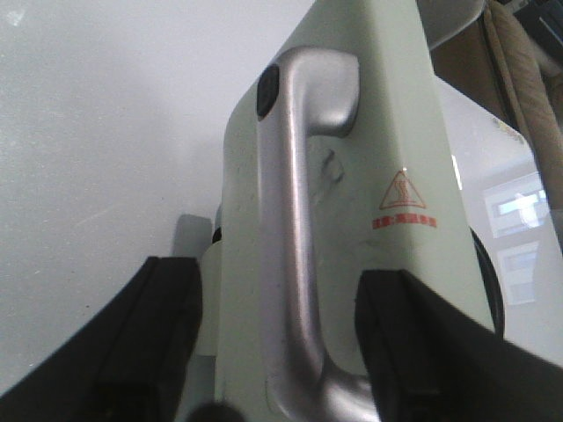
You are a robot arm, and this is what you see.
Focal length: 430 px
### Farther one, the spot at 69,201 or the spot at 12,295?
the spot at 69,201

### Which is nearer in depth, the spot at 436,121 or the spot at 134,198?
the spot at 436,121

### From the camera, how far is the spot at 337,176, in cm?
17.9 centimetres

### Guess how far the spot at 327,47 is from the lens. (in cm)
20.7 centimetres

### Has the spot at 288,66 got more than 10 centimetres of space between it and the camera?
yes

